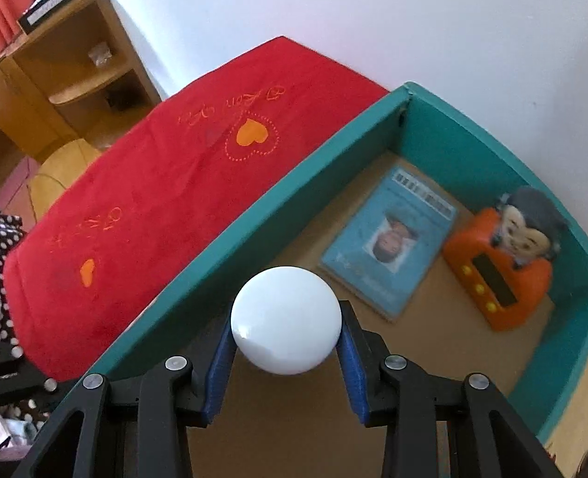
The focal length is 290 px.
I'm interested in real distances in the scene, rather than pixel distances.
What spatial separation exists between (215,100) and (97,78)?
1117 mm

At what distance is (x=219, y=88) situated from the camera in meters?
0.23

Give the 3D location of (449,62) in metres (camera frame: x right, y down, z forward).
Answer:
(0.109, -0.122, 0.150)

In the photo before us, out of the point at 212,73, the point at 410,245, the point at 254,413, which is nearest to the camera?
the point at 254,413

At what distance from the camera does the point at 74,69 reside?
0.84 m

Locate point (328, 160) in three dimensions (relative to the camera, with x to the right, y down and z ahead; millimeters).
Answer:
(16, -36, 127)

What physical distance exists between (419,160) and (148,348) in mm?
191

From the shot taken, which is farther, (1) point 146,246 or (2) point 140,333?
(1) point 146,246

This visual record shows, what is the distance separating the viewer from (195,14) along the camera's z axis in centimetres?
33.0

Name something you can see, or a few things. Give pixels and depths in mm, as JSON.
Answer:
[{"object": "white ball", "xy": [286, 319], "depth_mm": 96}, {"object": "orange digital timer", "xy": [502, 279], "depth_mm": 116}, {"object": "teal box", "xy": [241, 221], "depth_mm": 118}, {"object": "light blue card", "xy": [390, 244], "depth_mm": 160}]

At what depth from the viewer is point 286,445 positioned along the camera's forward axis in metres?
0.13

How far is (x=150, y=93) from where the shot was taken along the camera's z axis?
968mm

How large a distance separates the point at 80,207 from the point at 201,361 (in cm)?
20.2

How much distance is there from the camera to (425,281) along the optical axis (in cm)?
15.3

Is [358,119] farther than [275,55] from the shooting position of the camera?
No

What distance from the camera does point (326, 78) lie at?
8.68 inches

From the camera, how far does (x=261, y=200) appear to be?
0.397 ft
